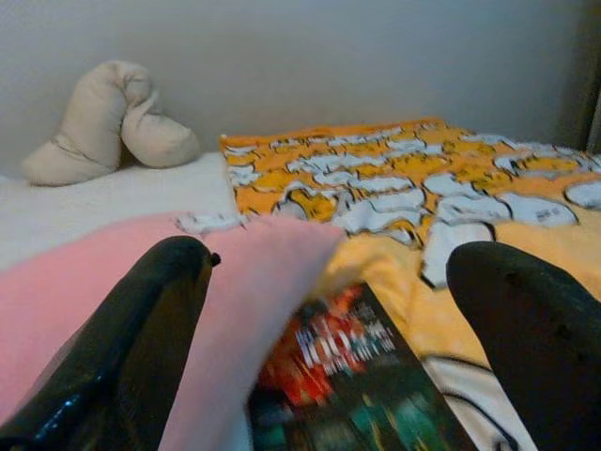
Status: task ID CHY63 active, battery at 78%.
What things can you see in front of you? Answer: I can see a pink cushion-like item, a dark item with a colourful printed cover, orange and yellow fabric with white cartoon shapes, and a bent beige stuffed item on a white surface.
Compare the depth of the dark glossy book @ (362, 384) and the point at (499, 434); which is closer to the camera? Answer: The point at (499, 434).
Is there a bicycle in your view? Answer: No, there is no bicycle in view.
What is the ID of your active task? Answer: The active task ID is CHY63.
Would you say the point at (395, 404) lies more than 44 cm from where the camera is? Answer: No.
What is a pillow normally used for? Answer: A pillow is normally used to support the head while resting or sleeping.
